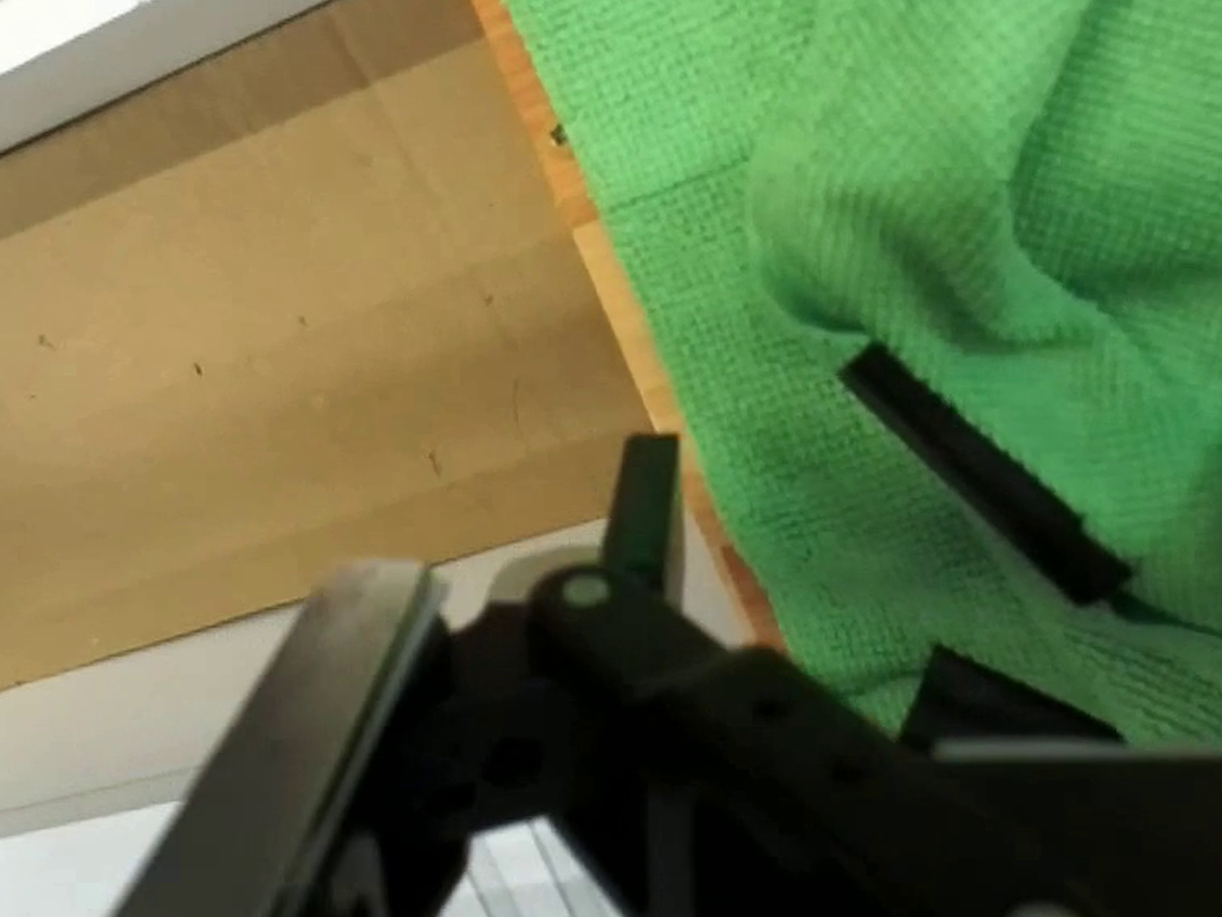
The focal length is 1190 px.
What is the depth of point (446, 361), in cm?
32.6
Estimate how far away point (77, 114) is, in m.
0.31
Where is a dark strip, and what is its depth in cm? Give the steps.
Pixel: (983, 470)
Edges: (861, 353), (1112, 596)
Apparent size = sqrt((1112 - 861)**2 + (596 - 353)**2) = 349 px
Real size ~ 4.6 cm
Distance from the camera = focal length * real size / apparent size = 1190 * 4.6 / 349 = 15.7 cm
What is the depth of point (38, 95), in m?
0.27
